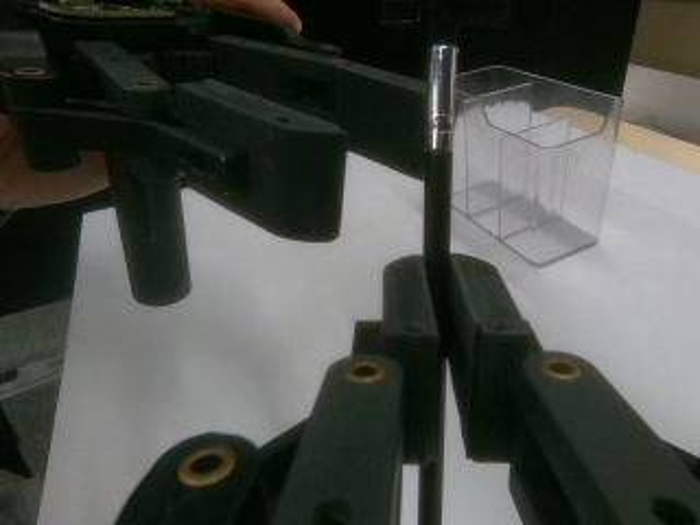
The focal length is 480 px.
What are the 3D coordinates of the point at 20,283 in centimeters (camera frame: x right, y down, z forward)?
(-93.2, 5.9, 143.6)

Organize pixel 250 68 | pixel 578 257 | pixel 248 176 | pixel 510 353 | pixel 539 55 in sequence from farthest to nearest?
pixel 539 55, pixel 578 257, pixel 250 68, pixel 248 176, pixel 510 353

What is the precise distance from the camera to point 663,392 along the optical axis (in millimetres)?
219

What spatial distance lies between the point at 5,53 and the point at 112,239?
344 mm

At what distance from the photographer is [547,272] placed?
0.31 m

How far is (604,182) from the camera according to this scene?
29.4 centimetres

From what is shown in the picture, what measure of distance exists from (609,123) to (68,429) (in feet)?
1.15

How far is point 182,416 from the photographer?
0.853 feet

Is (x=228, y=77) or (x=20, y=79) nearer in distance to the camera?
(x=20, y=79)

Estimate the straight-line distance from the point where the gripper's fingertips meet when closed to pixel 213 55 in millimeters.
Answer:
112

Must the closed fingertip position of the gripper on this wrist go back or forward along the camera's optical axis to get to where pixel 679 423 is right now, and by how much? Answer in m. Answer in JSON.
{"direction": "forward", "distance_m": 0.094}

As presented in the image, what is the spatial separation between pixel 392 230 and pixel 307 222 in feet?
0.94

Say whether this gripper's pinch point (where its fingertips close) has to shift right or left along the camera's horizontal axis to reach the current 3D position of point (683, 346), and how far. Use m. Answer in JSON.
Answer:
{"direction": "right", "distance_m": 0.160}

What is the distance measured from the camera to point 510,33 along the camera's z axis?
974mm

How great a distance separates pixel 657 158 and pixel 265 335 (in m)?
0.38

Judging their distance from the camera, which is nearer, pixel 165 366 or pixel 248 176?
pixel 248 176

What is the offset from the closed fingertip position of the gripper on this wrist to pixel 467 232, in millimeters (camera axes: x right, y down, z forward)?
(71, -29, 249)

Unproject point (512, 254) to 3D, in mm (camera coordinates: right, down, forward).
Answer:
(116, -5, 329)

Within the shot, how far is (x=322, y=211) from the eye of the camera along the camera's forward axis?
0.09 metres

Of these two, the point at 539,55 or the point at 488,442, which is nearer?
the point at 488,442

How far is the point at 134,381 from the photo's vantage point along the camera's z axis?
0.29 metres

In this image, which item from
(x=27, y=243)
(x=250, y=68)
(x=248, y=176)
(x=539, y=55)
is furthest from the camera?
(x=27, y=243)

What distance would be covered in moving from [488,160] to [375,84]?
207 mm

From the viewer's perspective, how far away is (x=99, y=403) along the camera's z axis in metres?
0.28

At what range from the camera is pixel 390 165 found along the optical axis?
141mm

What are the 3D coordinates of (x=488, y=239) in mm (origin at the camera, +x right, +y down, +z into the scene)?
(104, -17, 348)

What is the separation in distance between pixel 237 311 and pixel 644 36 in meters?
1.85
